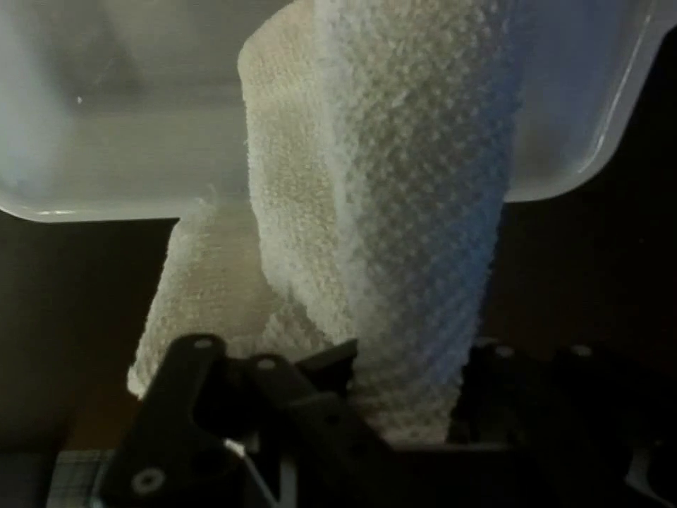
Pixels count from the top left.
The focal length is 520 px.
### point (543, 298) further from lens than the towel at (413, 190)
Yes.

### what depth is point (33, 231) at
About 48.3 cm.

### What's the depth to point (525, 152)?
About 29.4 cm.

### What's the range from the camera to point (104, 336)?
About 63.9 cm.

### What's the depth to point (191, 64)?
About 33.9 cm.

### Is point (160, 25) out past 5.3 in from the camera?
Yes.

